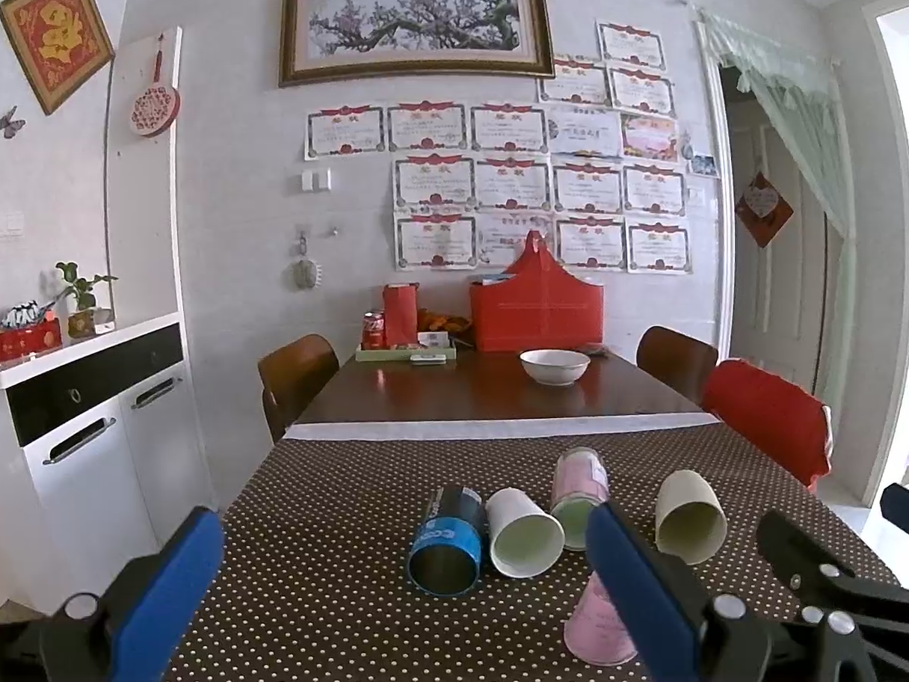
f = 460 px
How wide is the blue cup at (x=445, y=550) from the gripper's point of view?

62 mm.

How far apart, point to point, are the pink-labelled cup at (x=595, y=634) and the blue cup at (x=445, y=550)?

159 mm.

